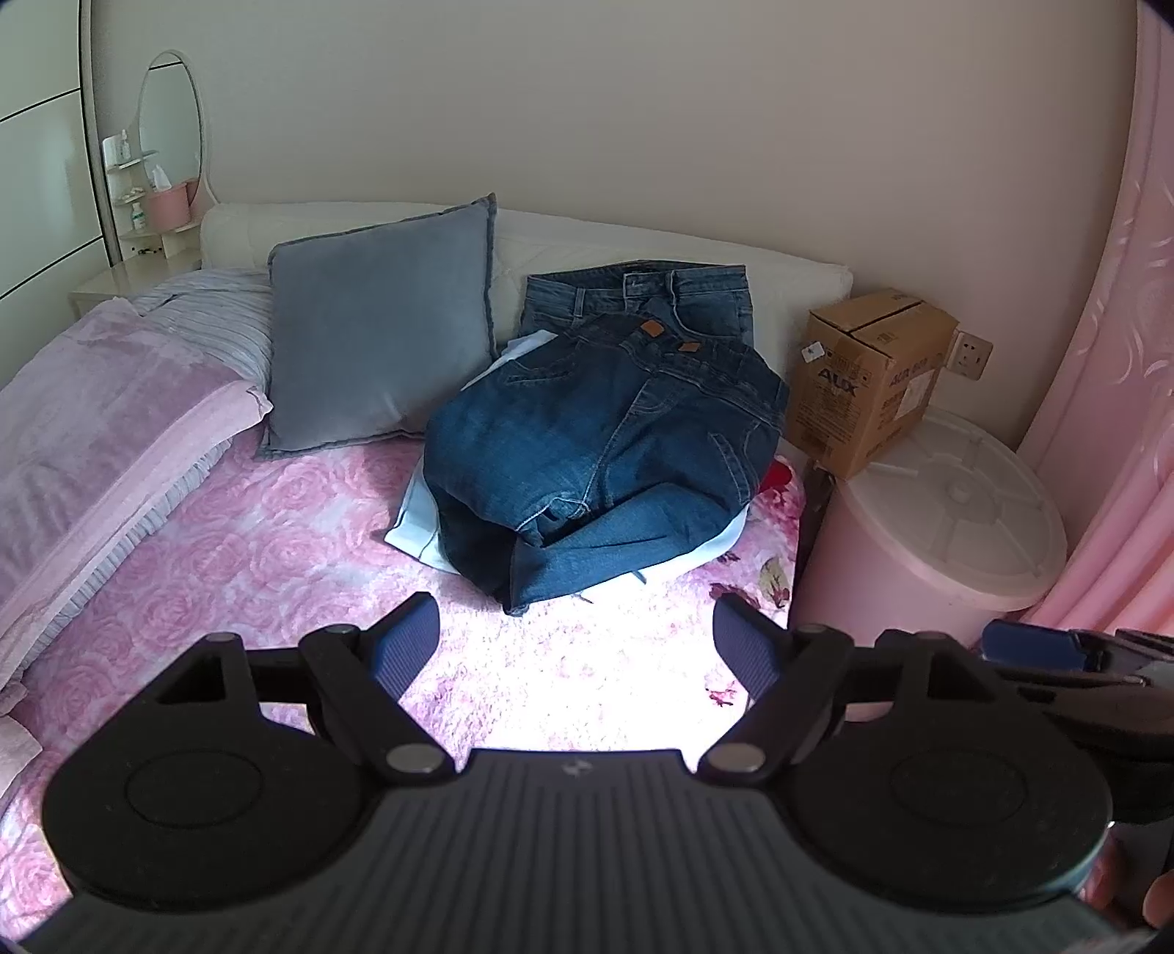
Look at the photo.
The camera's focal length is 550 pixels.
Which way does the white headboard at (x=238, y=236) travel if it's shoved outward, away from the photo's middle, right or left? left
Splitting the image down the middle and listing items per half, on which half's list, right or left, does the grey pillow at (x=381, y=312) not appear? right
